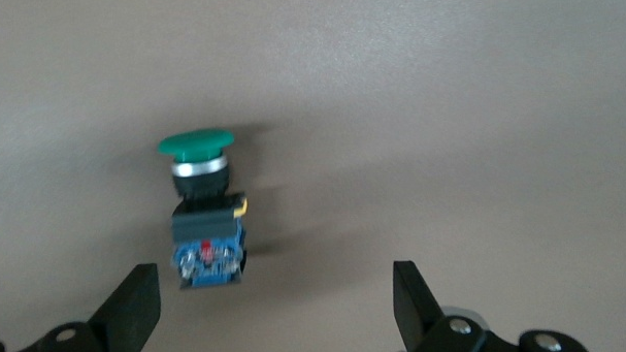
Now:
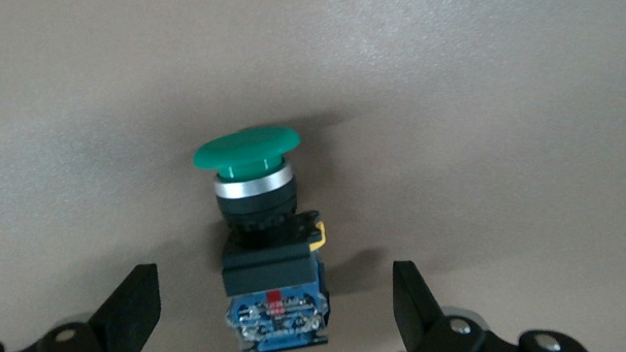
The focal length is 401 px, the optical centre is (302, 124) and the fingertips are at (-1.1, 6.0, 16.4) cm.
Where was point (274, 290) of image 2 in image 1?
[207, 242]
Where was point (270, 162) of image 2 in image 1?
[212, 152]
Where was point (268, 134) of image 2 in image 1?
[213, 134]
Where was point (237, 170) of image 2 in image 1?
[188, 156]
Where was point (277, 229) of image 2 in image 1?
[212, 199]
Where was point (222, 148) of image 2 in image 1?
[179, 140]
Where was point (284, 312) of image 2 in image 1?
[212, 258]
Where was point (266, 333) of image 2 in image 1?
[198, 273]
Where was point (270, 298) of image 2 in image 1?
[203, 247]
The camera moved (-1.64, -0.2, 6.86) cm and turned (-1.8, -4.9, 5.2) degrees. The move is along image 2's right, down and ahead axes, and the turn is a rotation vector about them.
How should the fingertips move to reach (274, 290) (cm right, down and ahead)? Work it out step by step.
In image 1: (207, 242)
Lens distortion: small
Corrected for the turn = (207, 242) rotated by (1.8, 4.9, -5.2) degrees = (253, 233)
Disparity in y = 233 - 290 = -57 px
Pixels from centre = 233 - 124 = 109 px
Depth = (focal length × move down - pixels from centre × move ahead) / disparity = (401 × (-0.2) - 109 × 6.86) / (-57) = (-80.2 - 747.74) / (-57) = -827.94 / (-57) = 14.5 cm
Right of the camera = (x - centre x) × depth / focal length = (274 - 302) × 14.5 / 401 = -1.0 cm
Down from the camera = (y - centre y) × depth / focal length = (290 - 124) × 14.5 / 401 = 6.0 cm
From the fingertips = (right, down, depth) - fingertips = (-1.0, 6.0, 14.5) - (-1.1, 6.0, 16.4) = (0.1, 0.0, -1.9) cm
Between the fingers? yes
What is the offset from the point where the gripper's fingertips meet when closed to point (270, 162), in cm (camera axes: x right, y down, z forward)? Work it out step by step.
In image 1: (212, 152)
Lens distortion: small
Corrected for the turn = (212, 152) rotated by (1.8, 4.9, -5.2) degrees = (250, 145)
Disparity in x = 250 - 270 = -20 px
Pixels from centre = 250 - 302 = -52 px
Depth = (focal length × move right - pixels from centre × move ahead) / disparity = (401 × (-1.64) - (-52) × 6.86) / (-20) = (-657.64 - (-356.72)) / (-20) = -300.92 / (-20) = 15.0 cm
Right of the camera = (x - centre x) × depth / focal length = (270 - 302) × 15.0 / 401 = -1.2 cm
Down from the camera = (y - centre y) × depth / focal length = (162 - 124) × 15.0 / 401 = 1.4 cm
From the fingertips = (right, down, depth) - fingertips = (-1.2, 1.4, 15.0) - (-1.1, 6.0, 16.4) = (-0.1, -4.6, -1.4) cm
Between the fingers? no
